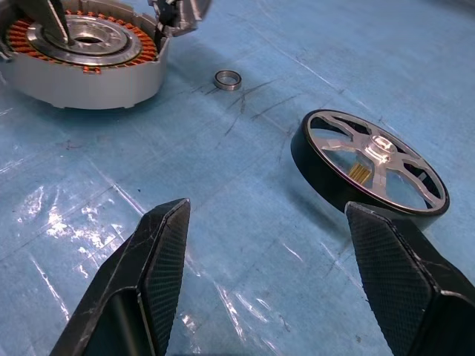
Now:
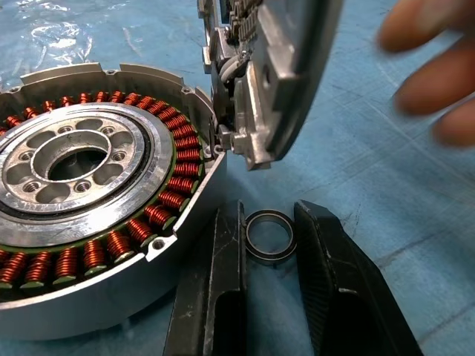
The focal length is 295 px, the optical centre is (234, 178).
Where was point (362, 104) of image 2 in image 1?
[246, 24]
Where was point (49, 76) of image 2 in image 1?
out of view
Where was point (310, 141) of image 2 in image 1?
[216, 43]
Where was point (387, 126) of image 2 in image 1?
[259, 35]
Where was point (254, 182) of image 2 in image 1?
[187, 61]
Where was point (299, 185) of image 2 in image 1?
[211, 62]
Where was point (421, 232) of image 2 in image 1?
[270, 79]
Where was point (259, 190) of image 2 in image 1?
[190, 65]
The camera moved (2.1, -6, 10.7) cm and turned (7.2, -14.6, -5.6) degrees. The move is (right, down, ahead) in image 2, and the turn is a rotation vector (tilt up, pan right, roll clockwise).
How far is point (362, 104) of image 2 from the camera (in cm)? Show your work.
Same point in image 1: (246, 24)
Lens distortion: small
Corrected for the turn = (246, 24) rotated by (-7.2, 14.6, 5.6) degrees = (334, 68)
Disparity in y = 68 - 104 = -36 px
Pixels from centre = 68 - 178 = -110 px
Depth = (focal length × move down - pixels from centre × move ahead) / disparity = (295 × (-6) - (-110) × 10.7) / (-36) = (-1770 - (-1177)) / (-36) = -593 / (-36) = 16.5 cm
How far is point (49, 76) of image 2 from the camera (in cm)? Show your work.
Same point in image 1: out of view, so can't triangulate
Depth ≈ 11.3 cm
